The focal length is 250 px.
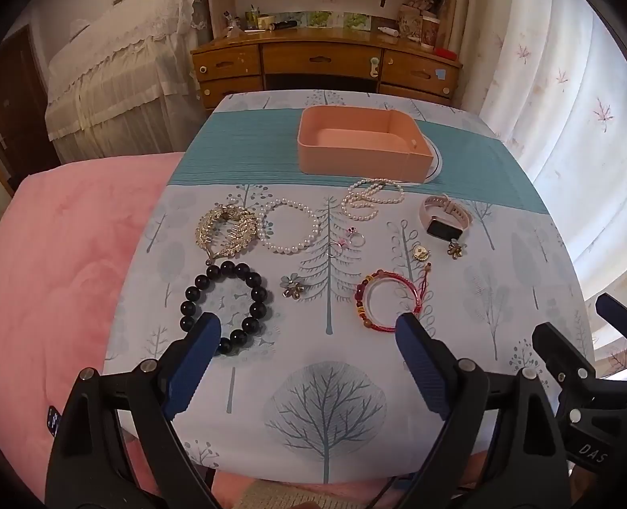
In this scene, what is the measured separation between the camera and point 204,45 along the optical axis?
0.742 metres

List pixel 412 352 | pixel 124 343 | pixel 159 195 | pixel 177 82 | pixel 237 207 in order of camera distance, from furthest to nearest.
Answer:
1. pixel 177 82
2. pixel 159 195
3. pixel 237 207
4. pixel 124 343
5. pixel 412 352

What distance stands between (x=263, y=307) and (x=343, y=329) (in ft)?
0.241

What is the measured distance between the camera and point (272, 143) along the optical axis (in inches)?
13.96

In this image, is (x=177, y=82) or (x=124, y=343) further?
(x=177, y=82)

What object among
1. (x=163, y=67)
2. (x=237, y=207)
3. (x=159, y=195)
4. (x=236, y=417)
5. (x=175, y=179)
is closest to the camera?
(x=236, y=417)

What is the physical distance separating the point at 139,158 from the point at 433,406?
823 mm

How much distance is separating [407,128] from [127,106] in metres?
1.308

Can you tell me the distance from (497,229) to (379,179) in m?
0.185

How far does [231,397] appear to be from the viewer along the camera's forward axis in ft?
0.581

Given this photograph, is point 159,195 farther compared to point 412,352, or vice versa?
point 159,195

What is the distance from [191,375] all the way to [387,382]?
0.167 m

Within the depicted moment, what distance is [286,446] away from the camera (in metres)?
0.157

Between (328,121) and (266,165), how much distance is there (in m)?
0.137

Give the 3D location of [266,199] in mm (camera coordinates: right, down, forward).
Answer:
(-57, -67, 291)

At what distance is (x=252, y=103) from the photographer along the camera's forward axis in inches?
17.35

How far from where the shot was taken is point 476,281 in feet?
0.768

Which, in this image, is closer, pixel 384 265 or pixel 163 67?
pixel 384 265

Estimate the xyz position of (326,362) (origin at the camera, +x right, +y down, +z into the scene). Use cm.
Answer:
(1.1, 9.3, 19.6)

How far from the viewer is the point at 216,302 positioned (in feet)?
0.732

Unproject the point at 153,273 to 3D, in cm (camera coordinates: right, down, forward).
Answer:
(-18.1, 2.3, 23.6)

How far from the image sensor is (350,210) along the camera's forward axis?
0.283 meters

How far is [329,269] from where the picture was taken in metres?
0.243
